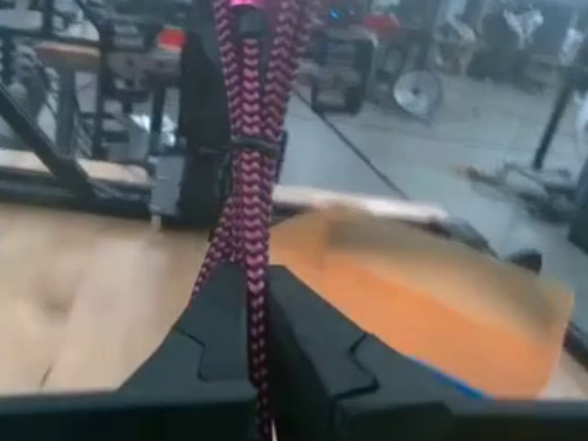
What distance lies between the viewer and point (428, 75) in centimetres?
463.8

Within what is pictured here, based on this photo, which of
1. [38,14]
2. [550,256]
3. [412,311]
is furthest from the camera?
[550,256]

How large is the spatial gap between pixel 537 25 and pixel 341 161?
1.902 metres

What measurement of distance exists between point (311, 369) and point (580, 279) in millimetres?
3260

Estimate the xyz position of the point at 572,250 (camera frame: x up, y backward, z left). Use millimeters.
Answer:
(-170, -3391, -1595)

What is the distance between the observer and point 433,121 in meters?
4.684

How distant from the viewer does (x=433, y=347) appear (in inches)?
20.49

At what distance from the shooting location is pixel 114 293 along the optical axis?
0.481m

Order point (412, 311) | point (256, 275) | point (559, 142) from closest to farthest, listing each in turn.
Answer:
point (256, 275), point (412, 311), point (559, 142)

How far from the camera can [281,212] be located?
70.7 centimetres

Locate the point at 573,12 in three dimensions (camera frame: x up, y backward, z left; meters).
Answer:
(1.552, -4.289, -2.057)

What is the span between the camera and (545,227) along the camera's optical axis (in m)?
3.684

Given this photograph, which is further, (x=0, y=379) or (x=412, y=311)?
(x=412, y=311)

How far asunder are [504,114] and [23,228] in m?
4.508

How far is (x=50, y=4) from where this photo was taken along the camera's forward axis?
1823 mm

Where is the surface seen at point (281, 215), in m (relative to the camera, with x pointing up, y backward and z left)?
(0.006, -0.695, 0.018)

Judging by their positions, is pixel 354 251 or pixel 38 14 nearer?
pixel 354 251

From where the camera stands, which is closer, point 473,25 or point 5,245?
point 5,245

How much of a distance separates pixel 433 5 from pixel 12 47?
3.578 meters

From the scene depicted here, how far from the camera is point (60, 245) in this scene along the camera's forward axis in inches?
21.09

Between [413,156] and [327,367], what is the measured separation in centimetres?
453.3

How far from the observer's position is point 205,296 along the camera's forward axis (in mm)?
86

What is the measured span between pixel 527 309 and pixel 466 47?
171.70 inches
